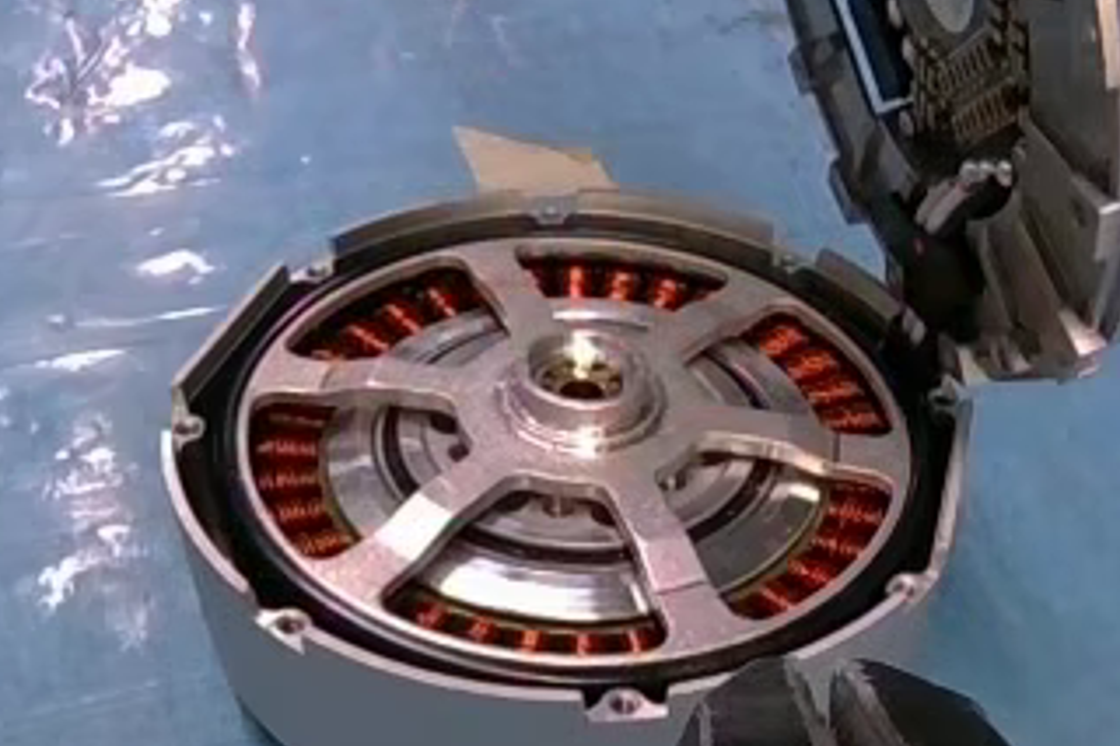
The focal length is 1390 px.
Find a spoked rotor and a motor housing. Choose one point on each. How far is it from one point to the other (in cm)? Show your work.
Spoked rotor: at (572, 450), depth ~ 16.1 cm
Motor housing: at (344, 698), depth ~ 14.3 cm
Offset in the image plane ~ 3.5 cm
Depth offset = 16.1 - 14.3 = 1.8 cm
Distance = sqrt(offset in the image plane**2 + depth offset**2) = sqrt(3.5**2 + 1.8**2) = 3.9 cm
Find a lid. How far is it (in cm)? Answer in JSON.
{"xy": [960, 29], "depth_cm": 14.5}
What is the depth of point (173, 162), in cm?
25.3
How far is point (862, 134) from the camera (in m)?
0.172
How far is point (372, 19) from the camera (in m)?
0.305
